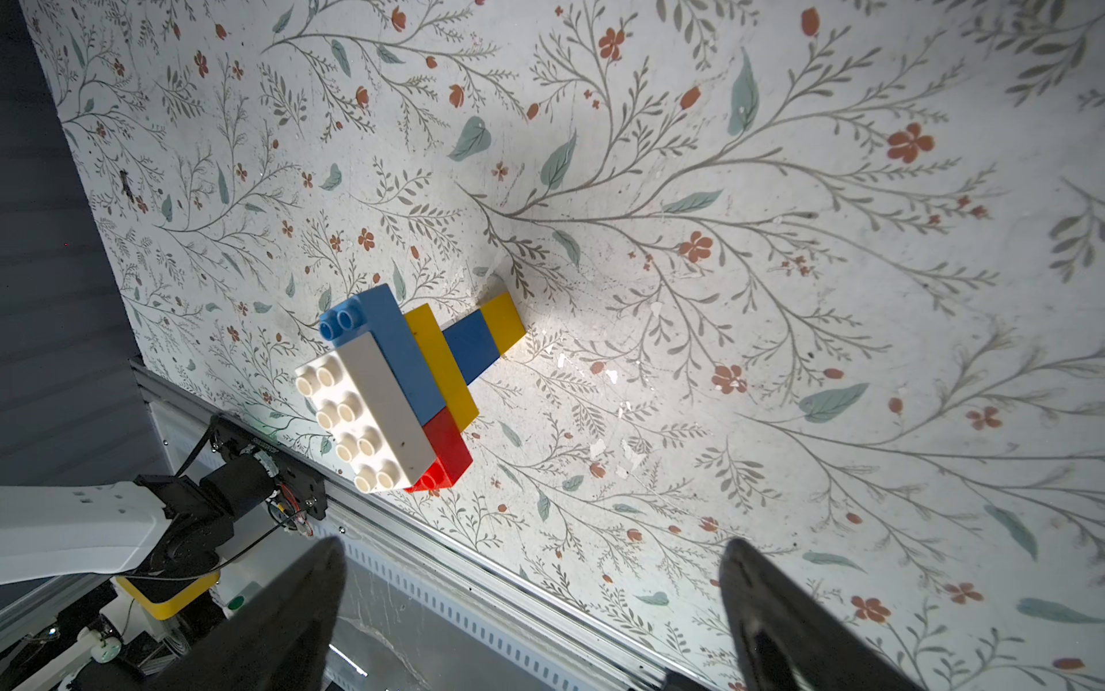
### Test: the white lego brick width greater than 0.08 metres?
no

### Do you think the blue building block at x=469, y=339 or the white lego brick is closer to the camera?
the white lego brick

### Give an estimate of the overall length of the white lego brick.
0.062 metres

